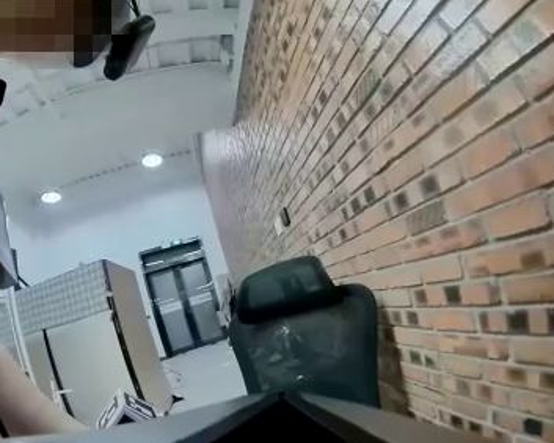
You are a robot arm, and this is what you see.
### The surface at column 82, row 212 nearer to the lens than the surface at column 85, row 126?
Nope

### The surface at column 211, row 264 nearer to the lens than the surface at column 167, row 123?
Nope

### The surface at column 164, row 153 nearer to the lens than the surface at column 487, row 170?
Nope

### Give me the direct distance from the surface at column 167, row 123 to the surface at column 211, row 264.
Around 15.0 feet

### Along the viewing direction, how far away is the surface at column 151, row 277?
Around 18.3 feet

